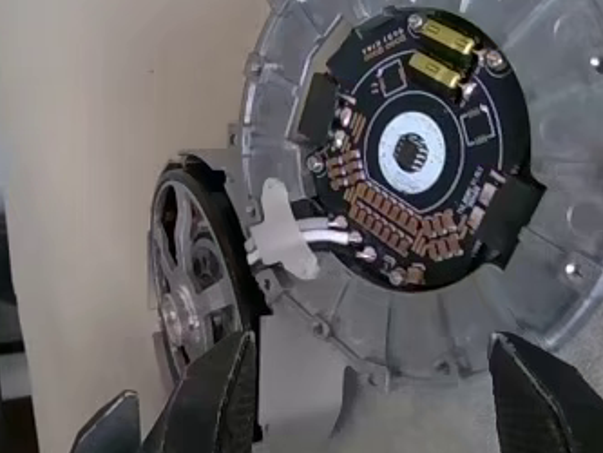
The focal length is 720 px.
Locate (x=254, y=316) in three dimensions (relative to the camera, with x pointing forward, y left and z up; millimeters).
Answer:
(171, 11, -22)

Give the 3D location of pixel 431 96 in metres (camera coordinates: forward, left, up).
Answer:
(0.137, -0.025, 0.025)

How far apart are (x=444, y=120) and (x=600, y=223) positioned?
0.114ft

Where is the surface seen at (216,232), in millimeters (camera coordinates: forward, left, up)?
(182, 21, -2)

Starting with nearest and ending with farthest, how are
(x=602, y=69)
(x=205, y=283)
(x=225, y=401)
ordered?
1. (x=225, y=401)
2. (x=602, y=69)
3. (x=205, y=283)

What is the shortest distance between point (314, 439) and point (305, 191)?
0.240 ft

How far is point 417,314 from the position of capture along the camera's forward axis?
0.461ft

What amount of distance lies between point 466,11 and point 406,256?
48mm

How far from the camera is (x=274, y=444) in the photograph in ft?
0.623

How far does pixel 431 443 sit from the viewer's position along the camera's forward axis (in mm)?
169

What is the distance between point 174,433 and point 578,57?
0.086 metres

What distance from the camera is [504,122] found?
12.7cm

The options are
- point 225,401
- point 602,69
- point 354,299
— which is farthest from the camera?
point 354,299

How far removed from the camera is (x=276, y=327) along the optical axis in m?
0.172

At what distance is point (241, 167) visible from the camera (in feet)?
0.598

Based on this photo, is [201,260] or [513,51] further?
[201,260]

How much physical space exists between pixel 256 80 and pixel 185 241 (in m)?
0.054

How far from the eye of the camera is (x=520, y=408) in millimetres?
88

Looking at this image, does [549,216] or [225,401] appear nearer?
[225,401]

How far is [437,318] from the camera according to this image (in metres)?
0.137

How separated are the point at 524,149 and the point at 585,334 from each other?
34mm

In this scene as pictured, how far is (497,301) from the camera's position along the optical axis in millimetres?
129

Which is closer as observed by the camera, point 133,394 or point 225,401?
point 225,401
